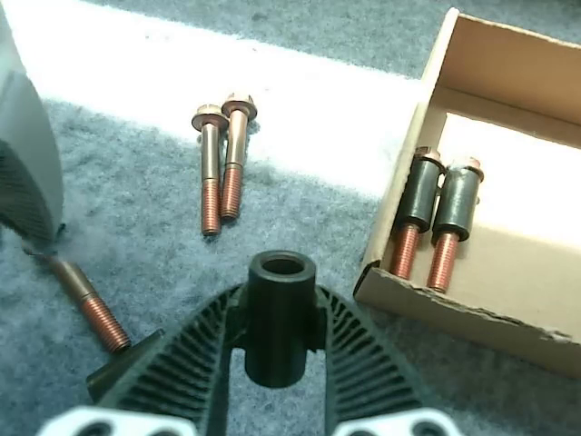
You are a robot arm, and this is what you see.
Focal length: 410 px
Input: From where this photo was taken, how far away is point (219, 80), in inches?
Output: 10.0 inches.
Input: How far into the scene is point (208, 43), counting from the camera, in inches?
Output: 10.5 inches.
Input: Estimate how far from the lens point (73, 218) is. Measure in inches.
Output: 8.2 inches.
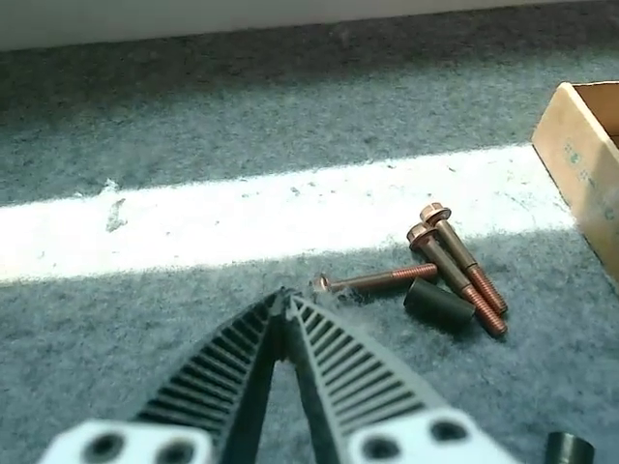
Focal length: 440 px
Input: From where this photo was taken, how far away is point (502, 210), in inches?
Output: 11.3 inches.
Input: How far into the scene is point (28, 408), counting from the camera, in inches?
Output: 8.3 inches.
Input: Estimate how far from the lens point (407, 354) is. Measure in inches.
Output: 9.0 inches.
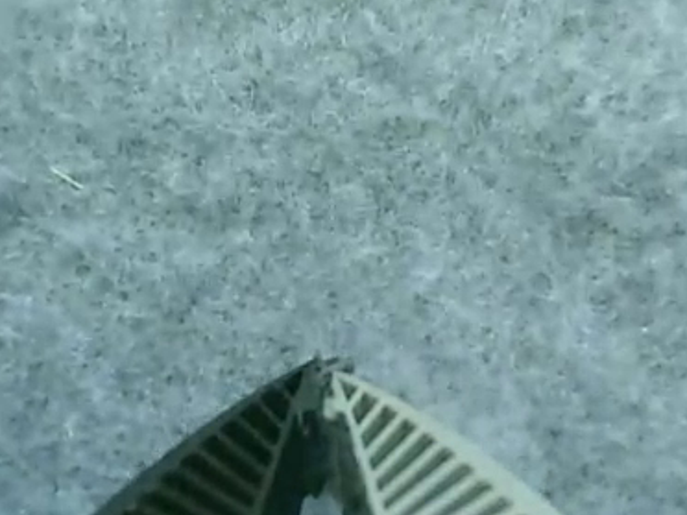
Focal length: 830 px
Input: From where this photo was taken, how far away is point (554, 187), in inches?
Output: 5.4 inches.
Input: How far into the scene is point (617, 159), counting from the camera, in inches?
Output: 5.4 inches.
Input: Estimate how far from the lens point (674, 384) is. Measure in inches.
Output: 5.2 inches.
